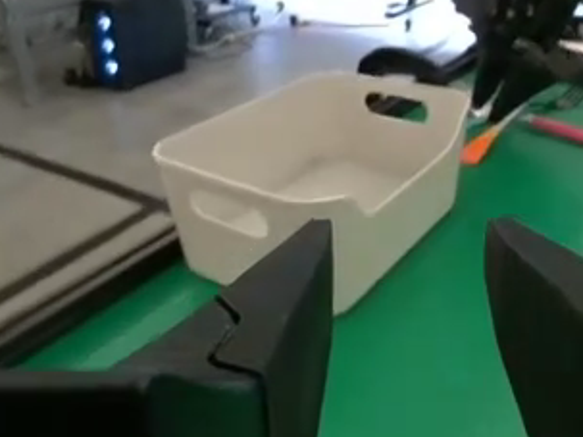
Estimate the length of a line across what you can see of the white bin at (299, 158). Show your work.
True size ≈ 20.1 cm
Edges: (158, 164), (449, 208)
Size in pixels = sqrt((449 - 158)^2 + (208 - 164)^2) = 294 px
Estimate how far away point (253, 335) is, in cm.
6.5
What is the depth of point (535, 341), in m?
0.084
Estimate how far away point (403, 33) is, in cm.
436.9
